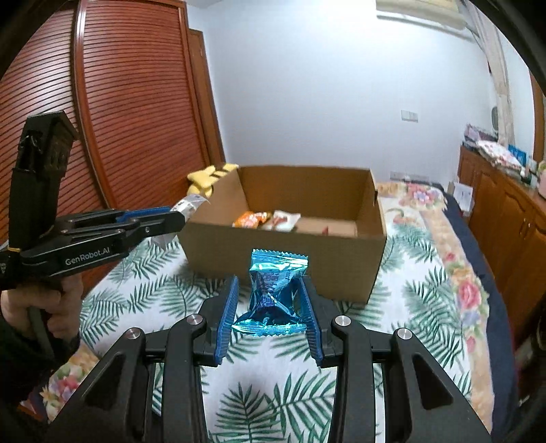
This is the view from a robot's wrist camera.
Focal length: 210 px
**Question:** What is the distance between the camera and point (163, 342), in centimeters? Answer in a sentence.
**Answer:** From the viewpoint of this photo, point (163, 342) is 6.9 centimeters away.

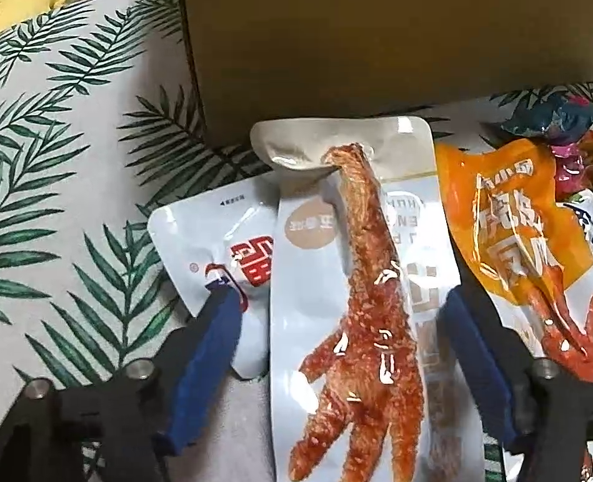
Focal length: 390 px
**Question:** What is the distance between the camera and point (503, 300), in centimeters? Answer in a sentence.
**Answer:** From the viewpoint of this photo, point (503, 300) is 12.4 centimeters away.

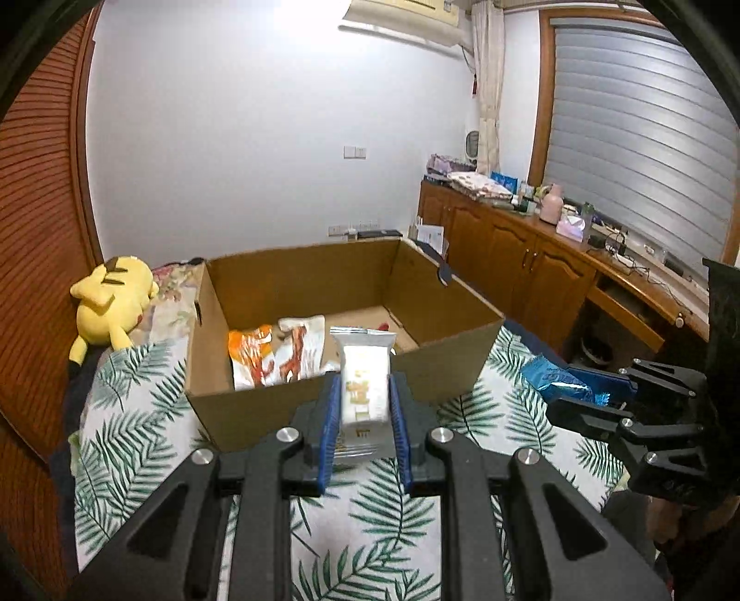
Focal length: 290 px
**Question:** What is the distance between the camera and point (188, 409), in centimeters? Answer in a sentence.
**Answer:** From the viewpoint of this photo, point (188, 409) is 28.0 centimeters away.

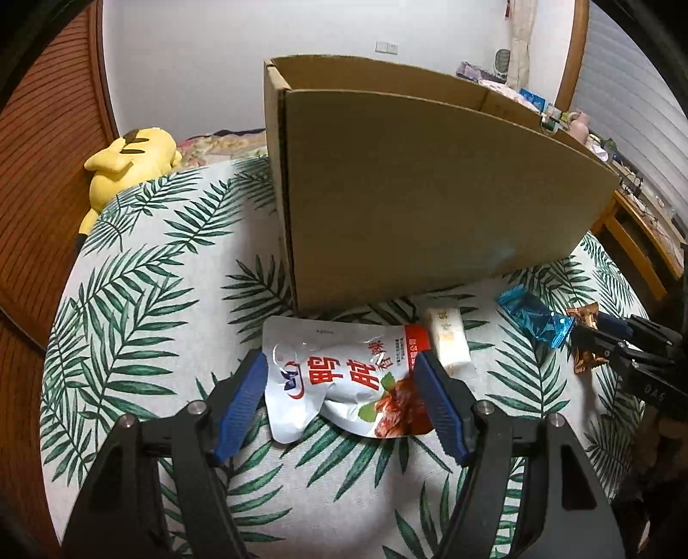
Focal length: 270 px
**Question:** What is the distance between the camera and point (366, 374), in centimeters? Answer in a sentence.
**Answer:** From the viewpoint of this photo, point (366, 374) is 12.5 centimeters away.

